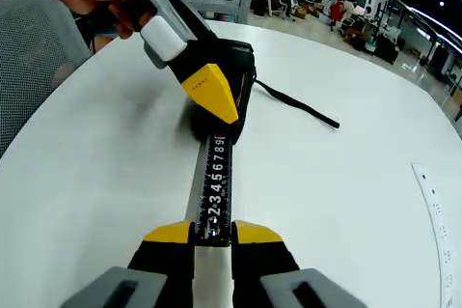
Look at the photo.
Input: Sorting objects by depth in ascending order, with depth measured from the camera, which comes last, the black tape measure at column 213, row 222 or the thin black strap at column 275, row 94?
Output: The thin black strap.
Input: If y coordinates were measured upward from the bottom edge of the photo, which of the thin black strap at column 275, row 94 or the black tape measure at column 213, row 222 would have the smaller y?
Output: The black tape measure.
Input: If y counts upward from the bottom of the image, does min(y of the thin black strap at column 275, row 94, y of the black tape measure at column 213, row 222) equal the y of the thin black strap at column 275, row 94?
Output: No.
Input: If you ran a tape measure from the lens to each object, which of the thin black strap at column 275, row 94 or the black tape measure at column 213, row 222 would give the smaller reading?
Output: The black tape measure.
